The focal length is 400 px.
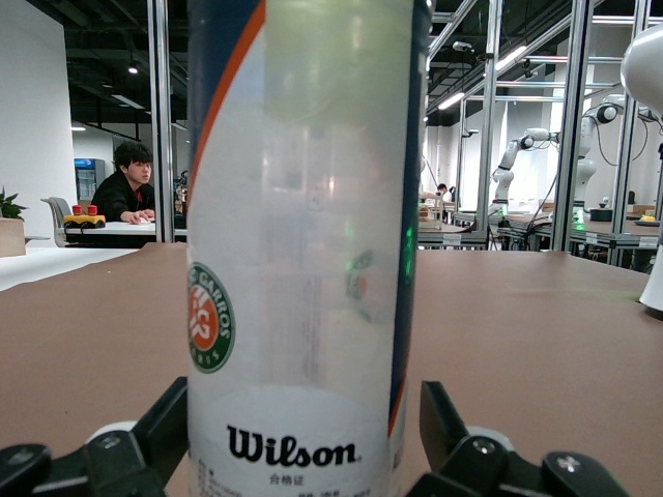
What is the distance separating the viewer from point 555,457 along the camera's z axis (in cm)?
10.2

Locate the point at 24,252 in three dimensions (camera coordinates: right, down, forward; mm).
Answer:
(-801, -2, 1027)

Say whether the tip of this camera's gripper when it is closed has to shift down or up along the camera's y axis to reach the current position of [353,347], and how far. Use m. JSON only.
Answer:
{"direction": "up", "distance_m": 0.038}

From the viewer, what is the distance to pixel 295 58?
0.092m

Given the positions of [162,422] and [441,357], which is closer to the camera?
[162,422]

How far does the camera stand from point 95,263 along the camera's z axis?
872mm

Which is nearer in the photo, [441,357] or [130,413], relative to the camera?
[130,413]

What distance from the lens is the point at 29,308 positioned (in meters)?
0.528

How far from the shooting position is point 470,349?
411mm

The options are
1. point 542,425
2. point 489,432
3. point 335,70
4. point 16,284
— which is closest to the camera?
point 335,70

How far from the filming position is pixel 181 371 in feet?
1.144

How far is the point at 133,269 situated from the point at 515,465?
0.840 m

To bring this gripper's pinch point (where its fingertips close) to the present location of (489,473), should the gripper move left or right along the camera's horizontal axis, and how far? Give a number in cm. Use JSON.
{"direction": "right", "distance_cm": 4.7}

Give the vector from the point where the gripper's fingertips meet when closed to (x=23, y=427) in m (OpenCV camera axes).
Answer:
(-0.195, 0.052, 0.098)

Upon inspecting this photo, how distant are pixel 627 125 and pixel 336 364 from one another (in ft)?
7.542

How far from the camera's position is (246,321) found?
10.2 cm

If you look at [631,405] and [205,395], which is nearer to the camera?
[205,395]

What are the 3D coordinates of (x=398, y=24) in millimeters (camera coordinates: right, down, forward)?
(15, -56, 97)

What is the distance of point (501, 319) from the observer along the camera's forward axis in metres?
0.514

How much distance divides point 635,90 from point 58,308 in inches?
33.15

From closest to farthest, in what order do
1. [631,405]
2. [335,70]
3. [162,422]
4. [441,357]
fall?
[335,70] < [162,422] < [631,405] < [441,357]

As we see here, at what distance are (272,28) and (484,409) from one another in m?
0.291

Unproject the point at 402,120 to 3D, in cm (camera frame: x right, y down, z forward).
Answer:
(1.7, -3.4, 10.3)

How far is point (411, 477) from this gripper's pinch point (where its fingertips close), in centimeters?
10.3

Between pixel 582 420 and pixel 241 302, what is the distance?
0.287 meters

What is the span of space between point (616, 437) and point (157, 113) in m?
1.165

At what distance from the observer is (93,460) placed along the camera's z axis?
0.325ft
